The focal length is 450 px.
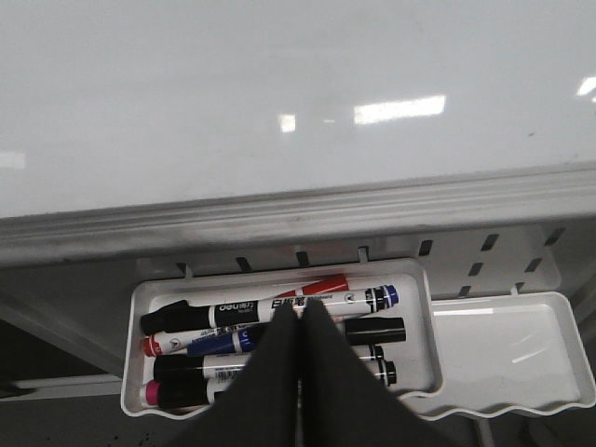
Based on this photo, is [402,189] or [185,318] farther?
[185,318]

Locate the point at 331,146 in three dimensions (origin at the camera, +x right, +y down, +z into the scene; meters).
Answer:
(0.010, -0.024, 0.160)

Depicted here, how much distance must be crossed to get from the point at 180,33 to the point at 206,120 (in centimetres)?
3.0

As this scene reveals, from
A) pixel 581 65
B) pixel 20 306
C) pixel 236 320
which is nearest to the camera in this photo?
pixel 581 65

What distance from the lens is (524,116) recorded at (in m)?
0.153

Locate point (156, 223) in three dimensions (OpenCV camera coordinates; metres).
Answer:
(-0.054, 0.004, 0.170)

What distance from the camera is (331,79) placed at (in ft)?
0.507

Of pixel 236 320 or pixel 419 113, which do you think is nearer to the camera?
pixel 419 113

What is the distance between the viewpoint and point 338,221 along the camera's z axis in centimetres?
16.5

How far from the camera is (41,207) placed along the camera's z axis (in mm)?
173

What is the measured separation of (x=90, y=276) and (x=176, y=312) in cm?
6.2

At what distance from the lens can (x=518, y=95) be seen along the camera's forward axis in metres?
0.152

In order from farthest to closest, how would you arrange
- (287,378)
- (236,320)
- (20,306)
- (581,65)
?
(20,306), (236,320), (581,65), (287,378)

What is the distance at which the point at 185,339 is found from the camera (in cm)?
30.7

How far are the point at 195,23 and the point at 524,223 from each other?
0.132m

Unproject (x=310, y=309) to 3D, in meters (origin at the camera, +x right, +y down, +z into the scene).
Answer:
(0.002, 0.023, 0.108)

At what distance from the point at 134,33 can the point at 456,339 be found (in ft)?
1.062

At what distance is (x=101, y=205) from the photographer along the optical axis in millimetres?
171

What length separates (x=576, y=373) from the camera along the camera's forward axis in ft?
1.134

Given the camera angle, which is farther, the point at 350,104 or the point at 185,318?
the point at 185,318

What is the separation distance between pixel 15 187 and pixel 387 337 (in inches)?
8.69

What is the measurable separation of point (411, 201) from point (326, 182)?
0.031 meters

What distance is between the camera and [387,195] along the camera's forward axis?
162mm
